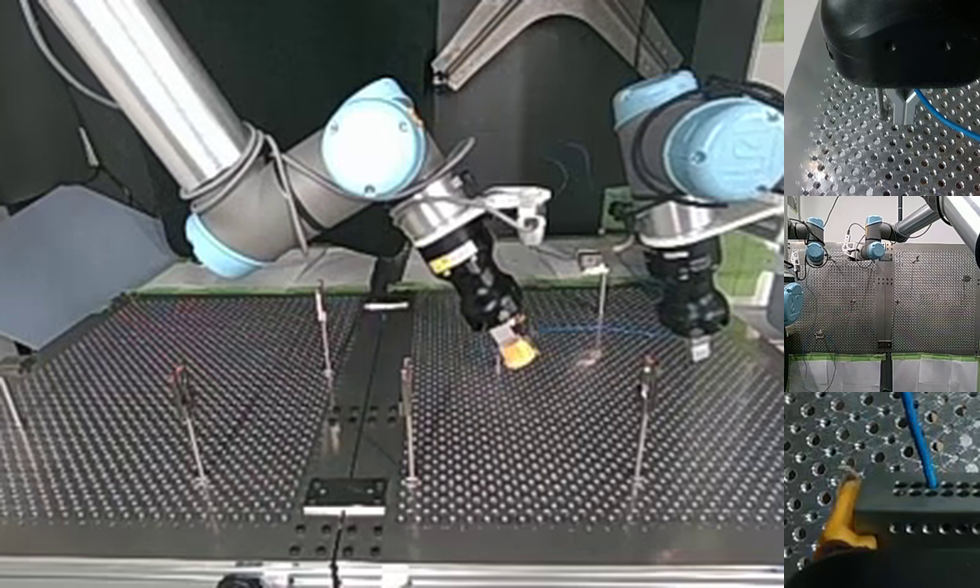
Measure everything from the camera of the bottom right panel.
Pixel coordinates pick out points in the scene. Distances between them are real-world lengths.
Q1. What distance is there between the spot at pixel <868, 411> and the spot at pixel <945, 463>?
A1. 6.2 centimeters

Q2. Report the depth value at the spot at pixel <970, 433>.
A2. 32.6 centimeters

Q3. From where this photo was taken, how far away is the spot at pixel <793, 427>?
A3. 34.5 centimeters

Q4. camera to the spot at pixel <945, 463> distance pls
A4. 32.9 centimeters

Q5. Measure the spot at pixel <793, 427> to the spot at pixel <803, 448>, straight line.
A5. 1.6 centimeters

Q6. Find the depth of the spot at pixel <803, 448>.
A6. 34.2 centimeters

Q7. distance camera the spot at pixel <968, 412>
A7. 32.6 centimeters

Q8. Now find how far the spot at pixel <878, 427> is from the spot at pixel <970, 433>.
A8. 6.2 centimeters

